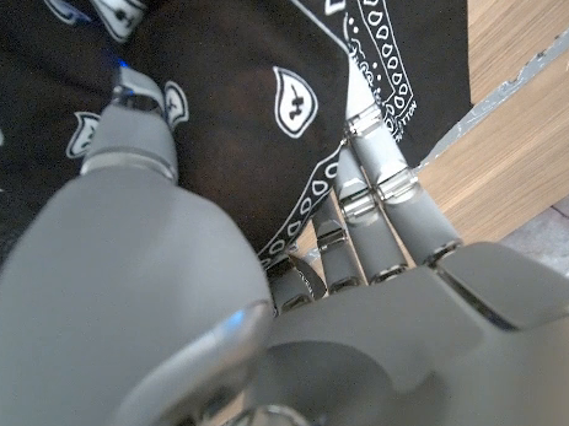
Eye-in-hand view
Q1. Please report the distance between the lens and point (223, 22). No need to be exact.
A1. 0.08 meters

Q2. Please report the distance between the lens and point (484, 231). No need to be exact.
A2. 0.35 meters

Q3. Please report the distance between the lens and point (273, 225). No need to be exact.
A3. 0.09 meters

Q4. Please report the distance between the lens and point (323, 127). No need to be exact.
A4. 0.09 meters

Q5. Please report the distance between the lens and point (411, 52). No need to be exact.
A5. 0.15 meters

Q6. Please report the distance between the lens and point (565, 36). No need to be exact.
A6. 0.20 meters

